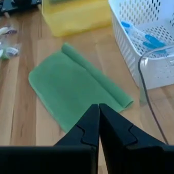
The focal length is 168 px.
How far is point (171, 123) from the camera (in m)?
0.246
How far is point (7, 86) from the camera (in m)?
0.342
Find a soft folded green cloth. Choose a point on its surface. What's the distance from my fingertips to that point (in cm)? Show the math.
Where the fingertips would meet: at (101, 108), depth ≈ 10.9 cm
Soft folded green cloth: at (77, 88), depth ≈ 30.0 cm
Ahead = object depth - fingertip depth = 30.0 - 10.9 = 19.1 cm
Right of the fingertips ≈ -2.4 cm
Down from the fingertips ≈ -0.4 cm
Straight-line distance = √(ahead² + right² + down²) = √(19.1² + (-2.4)² + (-0.4)²) = 19.3 cm
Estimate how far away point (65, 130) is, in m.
0.263
